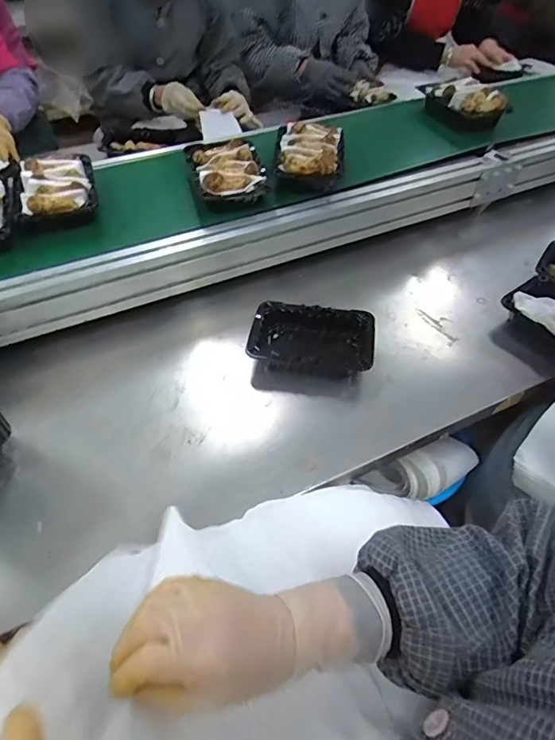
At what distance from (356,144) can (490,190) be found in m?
0.351

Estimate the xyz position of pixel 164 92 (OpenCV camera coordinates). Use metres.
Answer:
(-0.310, -0.765, 1.270)

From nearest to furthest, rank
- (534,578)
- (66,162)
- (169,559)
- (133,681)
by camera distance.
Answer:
(133,681) < (534,578) < (169,559) < (66,162)

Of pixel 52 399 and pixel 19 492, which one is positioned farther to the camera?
pixel 52 399

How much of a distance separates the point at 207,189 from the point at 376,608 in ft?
2.208

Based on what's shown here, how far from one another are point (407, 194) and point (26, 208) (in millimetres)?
674

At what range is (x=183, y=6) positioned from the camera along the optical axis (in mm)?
1351

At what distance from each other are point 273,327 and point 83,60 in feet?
4.976

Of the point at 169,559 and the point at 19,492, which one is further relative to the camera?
the point at 19,492

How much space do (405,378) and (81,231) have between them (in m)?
0.578

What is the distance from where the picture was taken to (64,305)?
70.7 centimetres

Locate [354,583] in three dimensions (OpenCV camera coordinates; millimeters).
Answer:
(61, 170, 366)

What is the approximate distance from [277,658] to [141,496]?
330 mm

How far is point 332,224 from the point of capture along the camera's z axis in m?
0.852

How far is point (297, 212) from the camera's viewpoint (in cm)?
81.3

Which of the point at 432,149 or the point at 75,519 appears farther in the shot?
the point at 432,149

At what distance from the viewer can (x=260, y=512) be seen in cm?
54.4

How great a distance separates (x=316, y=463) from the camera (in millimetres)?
613

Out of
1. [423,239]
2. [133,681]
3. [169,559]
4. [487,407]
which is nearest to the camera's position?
[133,681]

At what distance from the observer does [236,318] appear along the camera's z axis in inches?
32.80

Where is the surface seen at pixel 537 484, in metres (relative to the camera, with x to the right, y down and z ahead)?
(0.385, 0.170, 0.680)

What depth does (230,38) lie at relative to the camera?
5.093 feet

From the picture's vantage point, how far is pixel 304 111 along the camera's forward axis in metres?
1.483
